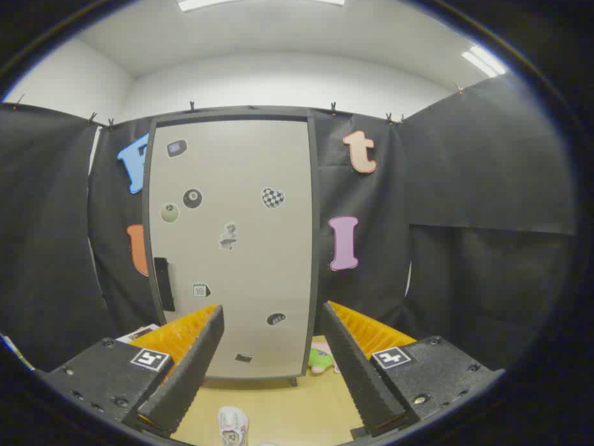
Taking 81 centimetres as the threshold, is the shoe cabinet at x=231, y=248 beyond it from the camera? no
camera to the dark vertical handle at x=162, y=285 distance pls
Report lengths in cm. 36.8 centimetres
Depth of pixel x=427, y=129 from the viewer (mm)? 877 millimetres
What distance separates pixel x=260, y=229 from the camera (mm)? 422 millimetres
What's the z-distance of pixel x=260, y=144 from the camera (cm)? 41.2 centimetres
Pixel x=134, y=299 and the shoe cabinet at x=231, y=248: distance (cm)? 85.8 centimetres
